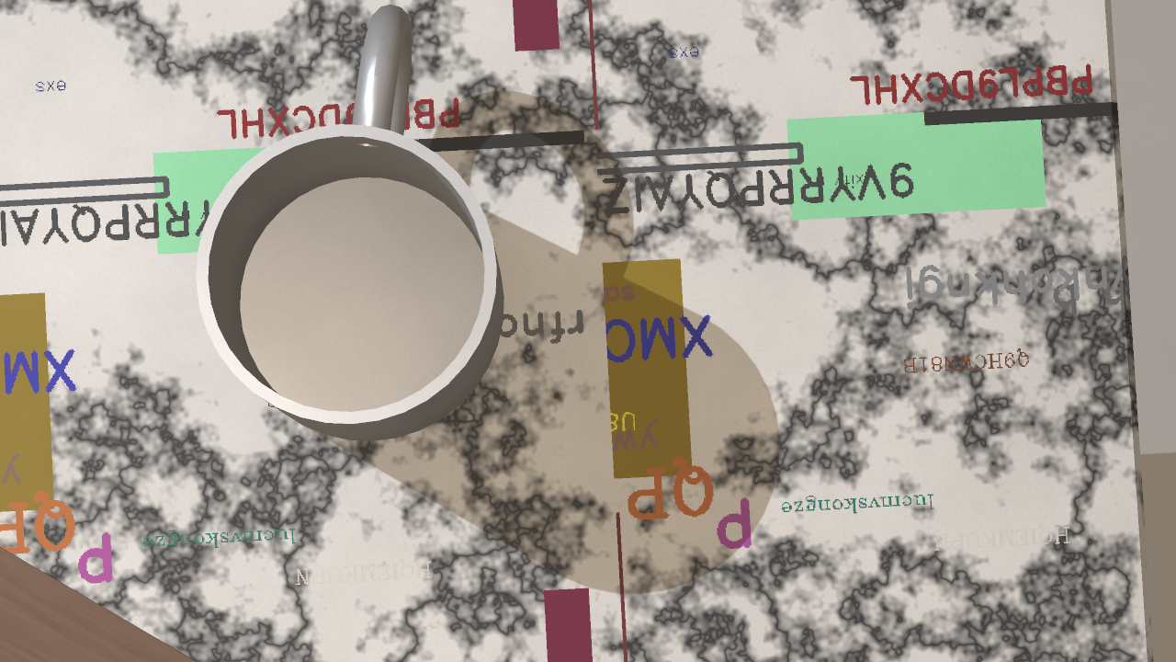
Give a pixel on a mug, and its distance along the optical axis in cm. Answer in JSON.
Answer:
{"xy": [354, 267], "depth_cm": 102.4}

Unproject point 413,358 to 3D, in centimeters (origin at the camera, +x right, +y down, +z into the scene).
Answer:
(-4.7, 0.7, 102.2)

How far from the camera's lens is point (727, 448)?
1025mm

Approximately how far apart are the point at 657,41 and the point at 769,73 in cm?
3.2

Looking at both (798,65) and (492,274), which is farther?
(798,65)

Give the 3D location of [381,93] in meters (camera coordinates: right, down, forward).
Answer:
(-0.052, -0.060, 0.950)

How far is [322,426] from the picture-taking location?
0.962 meters

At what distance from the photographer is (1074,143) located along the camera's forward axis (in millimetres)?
1031

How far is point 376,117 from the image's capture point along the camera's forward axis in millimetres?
950

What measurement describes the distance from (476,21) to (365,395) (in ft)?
0.350

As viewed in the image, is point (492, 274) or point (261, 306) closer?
point (492, 274)

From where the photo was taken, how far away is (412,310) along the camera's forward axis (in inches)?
40.28

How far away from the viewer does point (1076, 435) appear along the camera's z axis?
3.363ft

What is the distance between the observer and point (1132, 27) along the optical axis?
1.953 m

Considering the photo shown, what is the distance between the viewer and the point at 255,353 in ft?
3.353

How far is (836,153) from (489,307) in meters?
0.140

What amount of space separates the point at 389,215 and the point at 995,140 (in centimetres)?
16.6
